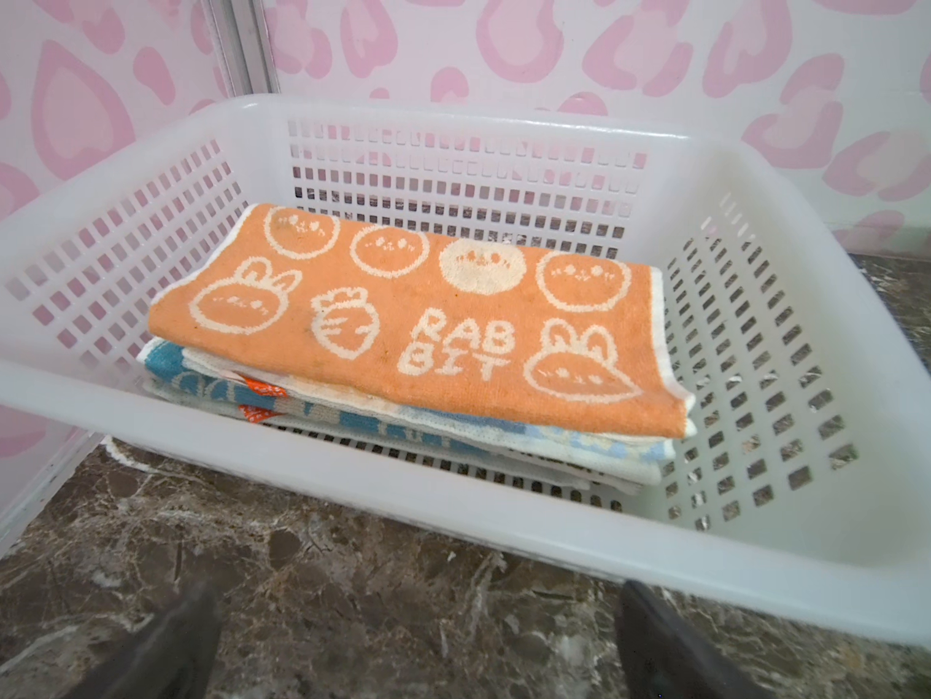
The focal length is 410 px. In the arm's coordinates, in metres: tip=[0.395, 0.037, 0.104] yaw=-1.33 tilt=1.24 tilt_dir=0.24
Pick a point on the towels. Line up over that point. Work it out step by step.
Towels: pixel (399, 395)
Going straight down, the gripper lands at: (410, 690)
Error right in the image ≈ -0.004 m
Error up in the image ≈ 0.092 m
Image right, in the arm's axes = (cos(yaw), sin(yaw)) = (cos(-1.33), sin(-1.33)) = (0.238, -0.971)
Image up, in the arm's axes = (-sin(yaw), cos(yaw)) = (0.971, 0.238)
Move = error right * image right + error up * image up = -0.004 * (0.238, -0.971) + 0.092 * (0.971, 0.238) = (0.088, 0.026) m
New position = tip + move = (0.395, 0.037) + (0.088, 0.026) = (0.483, 0.063) m
Distance to move = sqrt(0.088^2 + 0.026^2) = 0.092 m
Lined up to begin with (within 0.02 m)? 0.092 >= 0.02, so no
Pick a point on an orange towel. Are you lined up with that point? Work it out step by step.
Orange towel: pixel (413, 320)
Going straight down, the gripper lands at: (410, 690)
Error right in the image ≈ 0.003 m
Error up in the image ≈ 0.143 m
Image right, in the arm's axes = (cos(yaw), sin(yaw)) = (cos(-1.33), sin(-1.33)) = (0.238, -0.971)
Image up, in the arm's axes = (-sin(yaw), cos(yaw)) = (0.971, 0.238)
Move = error right * image right + error up * image up = 0.003 * (0.238, -0.971) + 0.143 * (0.971, 0.238) = (0.140, 0.031) m
New position = tip + move = (0.395, 0.037) + (0.140, 0.031) = (0.535, 0.068) m
Distance to move = sqrt(0.140^2 + 0.031^2) = 0.143 m
Lined up (within 0.02 m)? 0.143 >= 0.02, so no
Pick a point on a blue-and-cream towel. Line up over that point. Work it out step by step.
Blue-and-cream towel: pixel (183, 376)
Going straight down, the gripper lands at: (410, 690)
Error right in the image ≈ -0.120 m
Error up in the image ≈ 0.124 m
Image right, in the arm's axes = (cos(yaw), sin(yaw)) = (cos(-1.33), sin(-1.33)) = (0.238, -0.971)
Image up, in the arm's axes = (-sin(yaw), cos(yaw)) = (0.971, 0.238)
Move = error right * image right + error up * image up = -0.120 * (0.238, -0.971) + 0.124 * (0.971, 0.238) = (0.092, 0.146) m
New position = tip + move = (0.395, 0.037) + (0.092, 0.146) = (0.487, 0.183) m
Distance to move = sqrt(0.092^2 + 0.146^2) = 0.173 m
Lined up to begin with (within 0.02 m)? 0.173 >= 0.02, so no
